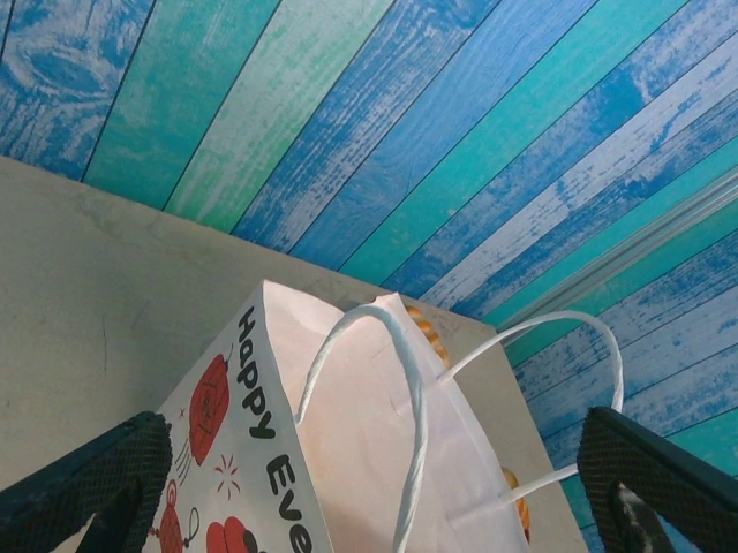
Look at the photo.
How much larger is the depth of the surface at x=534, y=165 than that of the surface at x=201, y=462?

43.0 centimeters

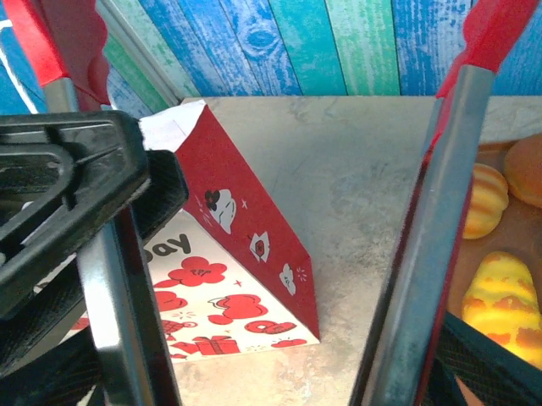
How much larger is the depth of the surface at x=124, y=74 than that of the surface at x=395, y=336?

68.4 centimeters

